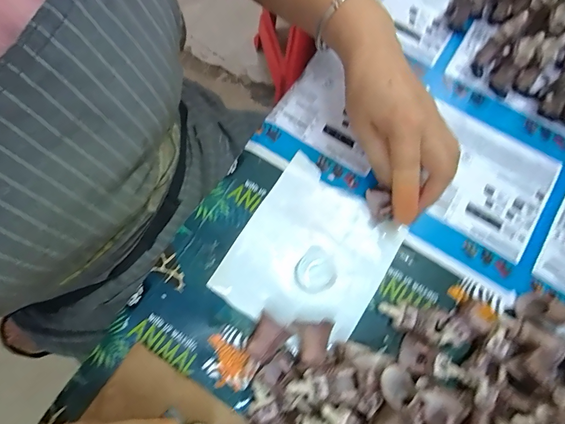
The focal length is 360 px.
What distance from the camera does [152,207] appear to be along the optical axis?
305mm

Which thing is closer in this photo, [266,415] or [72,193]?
[72,193]

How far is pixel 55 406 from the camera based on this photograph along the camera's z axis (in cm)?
26.7

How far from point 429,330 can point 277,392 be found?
0.418ft

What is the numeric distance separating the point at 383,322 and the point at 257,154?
7.24 inches

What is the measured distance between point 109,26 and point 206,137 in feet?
0.713

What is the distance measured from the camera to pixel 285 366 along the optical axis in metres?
0.275

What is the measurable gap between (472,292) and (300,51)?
0.849 metres

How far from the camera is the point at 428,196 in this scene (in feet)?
0.991

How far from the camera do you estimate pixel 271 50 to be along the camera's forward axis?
1.069 m

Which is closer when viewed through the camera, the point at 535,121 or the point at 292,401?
the point at 292,401

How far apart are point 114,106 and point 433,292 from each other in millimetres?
281

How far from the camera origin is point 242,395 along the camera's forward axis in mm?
278

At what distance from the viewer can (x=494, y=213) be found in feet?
1.102

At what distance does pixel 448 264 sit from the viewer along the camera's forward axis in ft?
1.049

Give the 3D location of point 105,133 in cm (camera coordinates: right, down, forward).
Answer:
(-10.5, -4.6, 20.4)

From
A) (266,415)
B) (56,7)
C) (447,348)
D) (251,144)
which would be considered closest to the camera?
(56,7)

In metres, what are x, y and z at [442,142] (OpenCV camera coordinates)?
(0.124, -0.055, 0.290)

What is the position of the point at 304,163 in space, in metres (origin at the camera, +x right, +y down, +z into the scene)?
(0.020, -0.046, 0.337)

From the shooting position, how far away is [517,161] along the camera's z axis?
13.78 inches

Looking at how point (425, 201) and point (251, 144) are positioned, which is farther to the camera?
point (251, 144)

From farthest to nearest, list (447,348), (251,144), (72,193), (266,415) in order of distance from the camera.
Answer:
(251,144), (447,348), (266,415), (72,193)

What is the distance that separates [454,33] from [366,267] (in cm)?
26.7
